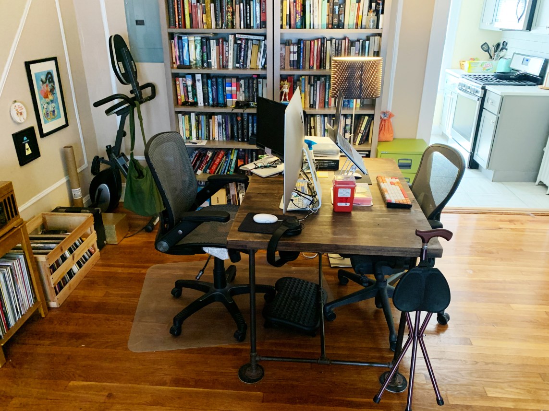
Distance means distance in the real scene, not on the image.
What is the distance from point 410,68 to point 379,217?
2.19 meters

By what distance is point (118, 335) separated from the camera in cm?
242

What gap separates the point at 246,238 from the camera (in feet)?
6.13

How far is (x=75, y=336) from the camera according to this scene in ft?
7.92

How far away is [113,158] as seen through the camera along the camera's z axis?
3.50m

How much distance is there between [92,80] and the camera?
12.4 feet

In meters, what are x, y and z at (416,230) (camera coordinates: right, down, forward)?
(0.57, 0.10, 1.72)

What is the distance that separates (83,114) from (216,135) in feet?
3.83

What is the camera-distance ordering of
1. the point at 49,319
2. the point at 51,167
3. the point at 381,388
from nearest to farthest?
the point at 381,388
the point at 49,319
the point at 51,167

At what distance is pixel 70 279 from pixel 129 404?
1135mm

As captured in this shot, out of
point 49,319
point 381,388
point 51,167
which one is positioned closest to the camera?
point 381,388

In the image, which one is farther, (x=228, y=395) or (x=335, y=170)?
(x=335, y=170)

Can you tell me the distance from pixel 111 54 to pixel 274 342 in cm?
250

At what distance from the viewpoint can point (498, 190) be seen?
4411 millimetres

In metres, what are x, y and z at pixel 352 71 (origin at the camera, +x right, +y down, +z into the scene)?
(0.52, -0.90, 2.84)

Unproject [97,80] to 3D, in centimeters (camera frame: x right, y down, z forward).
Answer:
(-158, -112, 378)

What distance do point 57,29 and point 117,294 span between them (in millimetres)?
2102

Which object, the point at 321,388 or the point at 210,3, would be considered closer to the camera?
the point at 321,388

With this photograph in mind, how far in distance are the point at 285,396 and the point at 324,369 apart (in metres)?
0.27

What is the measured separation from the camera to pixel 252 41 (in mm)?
3490

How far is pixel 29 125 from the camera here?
9.75 ft

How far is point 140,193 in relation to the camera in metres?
3.42

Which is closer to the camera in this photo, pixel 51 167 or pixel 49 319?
pixel 49 319
